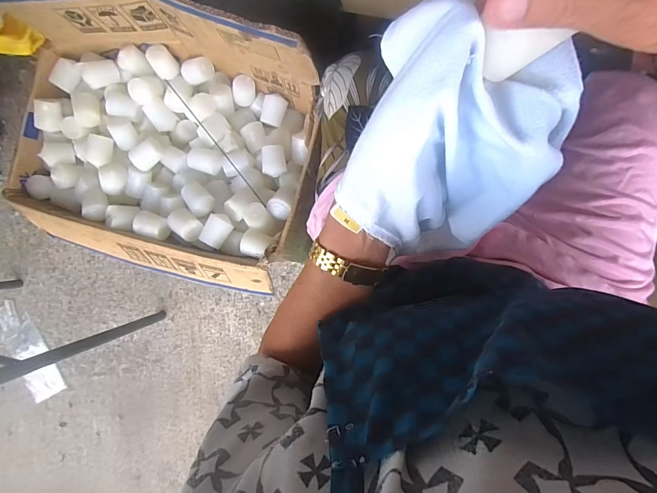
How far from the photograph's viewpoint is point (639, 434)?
0.142m

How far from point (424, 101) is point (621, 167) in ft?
1.044

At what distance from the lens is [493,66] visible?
7.48 inches

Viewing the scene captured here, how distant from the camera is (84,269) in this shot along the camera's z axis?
1072 mm

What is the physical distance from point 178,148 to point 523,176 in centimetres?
55.2

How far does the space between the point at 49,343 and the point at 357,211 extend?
49.61 inches

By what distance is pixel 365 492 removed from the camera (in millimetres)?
150

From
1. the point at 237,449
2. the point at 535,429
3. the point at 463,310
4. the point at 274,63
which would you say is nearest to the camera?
the point at 535,429

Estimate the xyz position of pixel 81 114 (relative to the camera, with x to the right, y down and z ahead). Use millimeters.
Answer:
(-388, -208, 560)

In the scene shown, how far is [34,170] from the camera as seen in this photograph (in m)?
0.583

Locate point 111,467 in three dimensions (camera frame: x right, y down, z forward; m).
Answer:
(-0.668, 0.675, 1.134)

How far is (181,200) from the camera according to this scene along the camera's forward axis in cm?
56.2

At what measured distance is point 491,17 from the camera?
0.153 metres

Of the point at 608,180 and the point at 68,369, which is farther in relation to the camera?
the point at 68,369

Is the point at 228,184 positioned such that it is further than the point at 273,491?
Yes

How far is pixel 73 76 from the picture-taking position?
550 mm

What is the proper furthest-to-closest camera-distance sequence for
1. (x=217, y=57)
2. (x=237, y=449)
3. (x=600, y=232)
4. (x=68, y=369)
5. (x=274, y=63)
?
(x=68, y=369) > (x=217, y=57) > (x=274, y=63) > (x=600, y=232) > (x=237, y=449)

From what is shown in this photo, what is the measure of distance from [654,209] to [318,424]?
413 mm

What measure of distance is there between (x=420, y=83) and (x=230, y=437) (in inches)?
8.93

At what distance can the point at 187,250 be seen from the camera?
0.534 m

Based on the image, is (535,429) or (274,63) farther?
(274,63)

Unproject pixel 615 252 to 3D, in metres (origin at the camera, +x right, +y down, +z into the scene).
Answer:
(0.291, 0.005, 0.381)

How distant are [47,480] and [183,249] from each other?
1141mm
